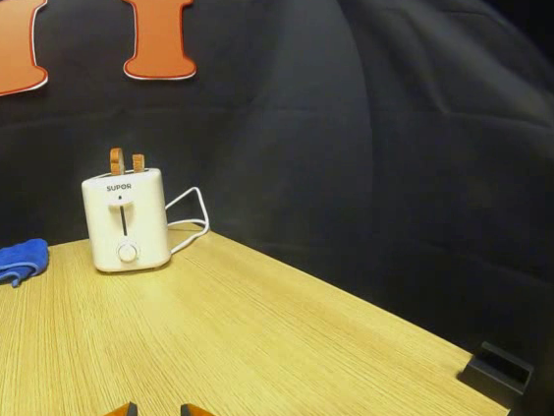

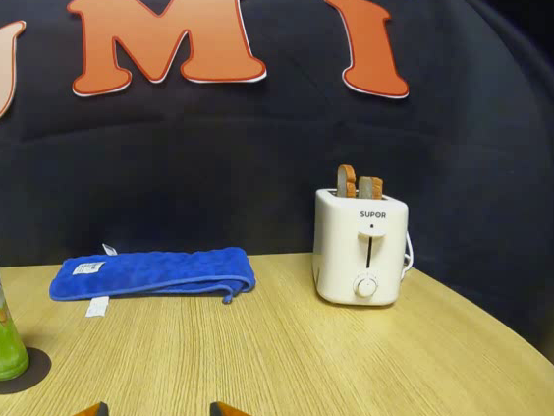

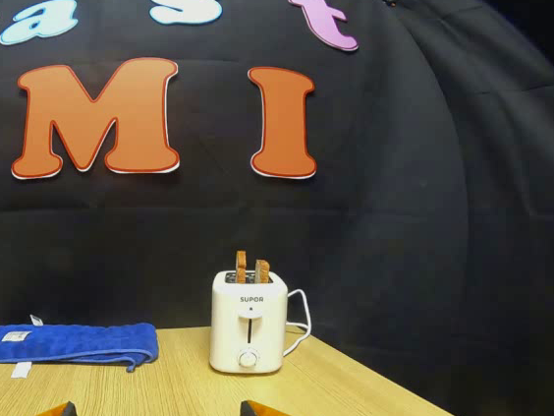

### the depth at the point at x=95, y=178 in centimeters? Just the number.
69.8

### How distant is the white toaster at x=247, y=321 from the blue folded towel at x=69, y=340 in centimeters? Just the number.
38.5

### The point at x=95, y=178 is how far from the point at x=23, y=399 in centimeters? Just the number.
60.2

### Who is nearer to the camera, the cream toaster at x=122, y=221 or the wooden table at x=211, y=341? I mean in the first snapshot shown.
wooden table

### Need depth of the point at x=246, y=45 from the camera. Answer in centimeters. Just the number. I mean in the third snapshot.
90.0

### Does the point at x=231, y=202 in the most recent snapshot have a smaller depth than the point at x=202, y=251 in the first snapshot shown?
no

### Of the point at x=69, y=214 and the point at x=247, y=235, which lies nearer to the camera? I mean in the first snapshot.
point at x=69, y=214

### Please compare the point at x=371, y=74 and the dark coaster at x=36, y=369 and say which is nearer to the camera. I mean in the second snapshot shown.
dark coaster at x=36, y=369

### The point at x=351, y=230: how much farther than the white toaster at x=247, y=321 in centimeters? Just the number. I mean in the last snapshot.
47.9

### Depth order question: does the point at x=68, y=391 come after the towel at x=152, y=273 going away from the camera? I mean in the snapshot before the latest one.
no

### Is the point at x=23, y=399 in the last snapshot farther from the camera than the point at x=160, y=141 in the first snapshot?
no

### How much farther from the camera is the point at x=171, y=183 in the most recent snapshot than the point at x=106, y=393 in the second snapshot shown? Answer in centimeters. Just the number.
55.3

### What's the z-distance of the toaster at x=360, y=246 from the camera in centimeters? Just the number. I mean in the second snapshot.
49.5

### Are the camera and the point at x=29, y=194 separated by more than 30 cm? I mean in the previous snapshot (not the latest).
yes

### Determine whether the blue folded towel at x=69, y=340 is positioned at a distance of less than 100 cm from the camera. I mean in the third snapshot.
yes

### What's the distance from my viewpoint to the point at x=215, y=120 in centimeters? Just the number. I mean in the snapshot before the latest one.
70.1

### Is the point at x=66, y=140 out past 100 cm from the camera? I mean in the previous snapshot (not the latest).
no

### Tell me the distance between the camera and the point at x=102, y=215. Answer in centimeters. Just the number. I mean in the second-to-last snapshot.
66.7

